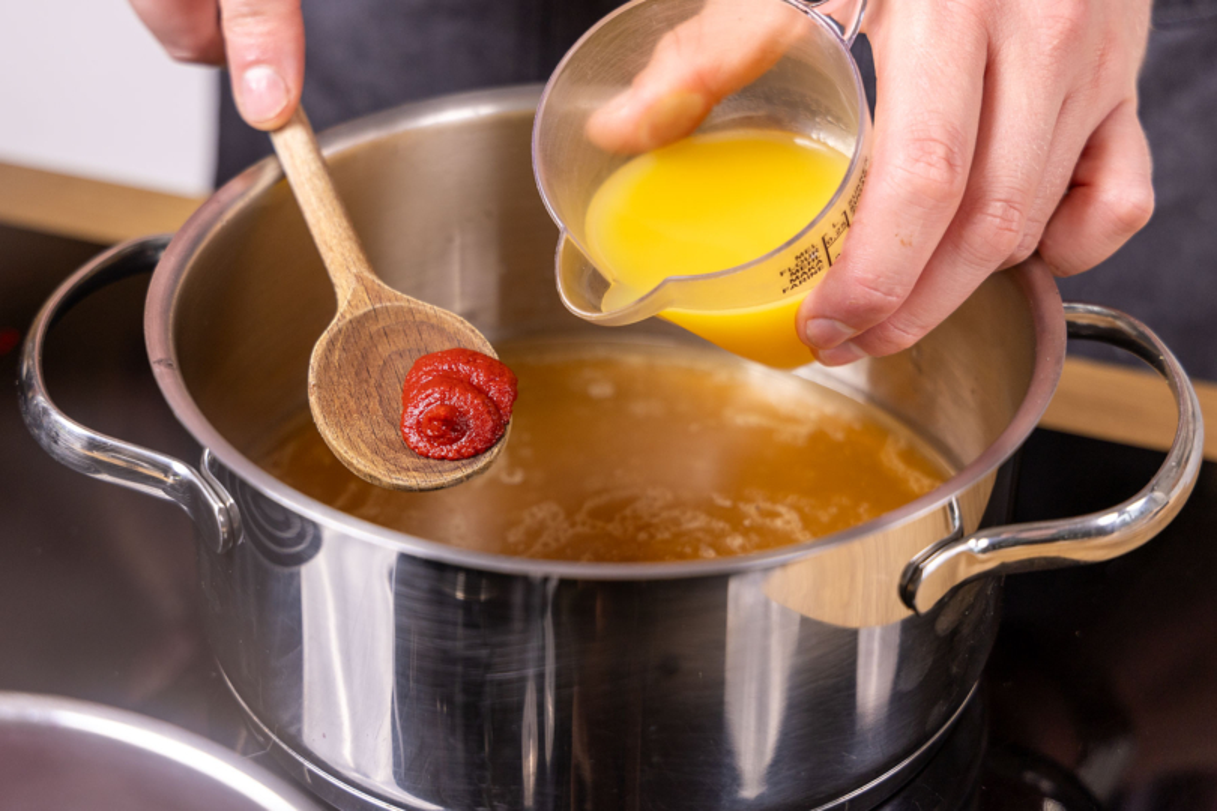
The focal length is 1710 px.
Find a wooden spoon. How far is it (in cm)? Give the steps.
Location: (367, 340)
Endpoints: (298, 108), (415, 487)
Size in pixels = √((415 - 298)² + (487 - 108)²) = 397 px
Actual size ≈ 11.3 cm
Distance from the camera = focal length × actual size / size in pixels = 1710 × 11.3 / 397 = 48.7 cm
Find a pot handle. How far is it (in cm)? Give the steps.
Location: (104, 446)
Endpoints: (59, 287), (221, 551)
Size in pixels = √((221 - 59)² + (551 - 287)²) = 310 px
Actual size ≈ 7.5 cm
Distance from the camera = focal length × actual size / size in pixels = 1710 × 7.5 / 310 = 41.4 cm
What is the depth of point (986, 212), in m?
0.436
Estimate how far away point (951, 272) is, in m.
0.446
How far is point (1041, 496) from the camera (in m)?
0.530
